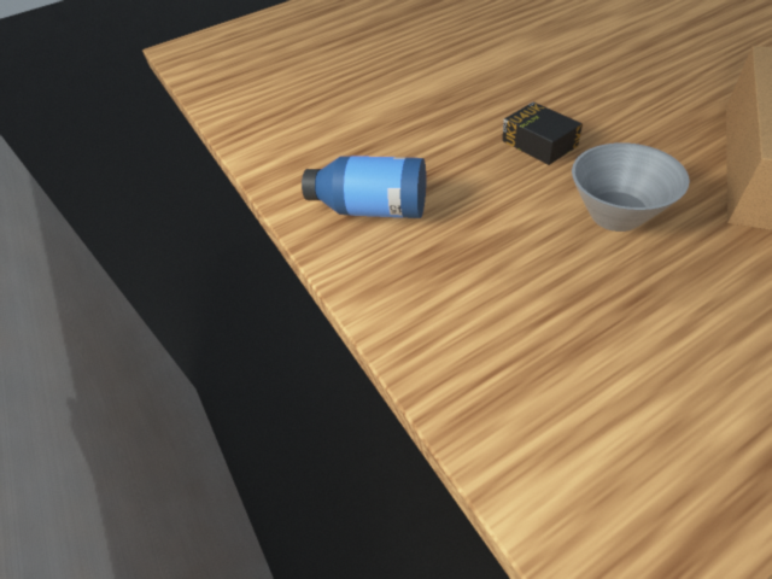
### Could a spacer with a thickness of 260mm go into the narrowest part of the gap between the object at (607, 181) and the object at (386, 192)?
no

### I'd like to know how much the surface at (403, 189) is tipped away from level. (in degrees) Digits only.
55

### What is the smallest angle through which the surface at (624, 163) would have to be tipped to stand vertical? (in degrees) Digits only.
27

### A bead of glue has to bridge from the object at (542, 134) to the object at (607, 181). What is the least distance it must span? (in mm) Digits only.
49

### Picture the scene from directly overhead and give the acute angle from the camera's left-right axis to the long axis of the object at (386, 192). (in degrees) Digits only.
11

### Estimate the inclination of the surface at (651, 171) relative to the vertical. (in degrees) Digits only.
27

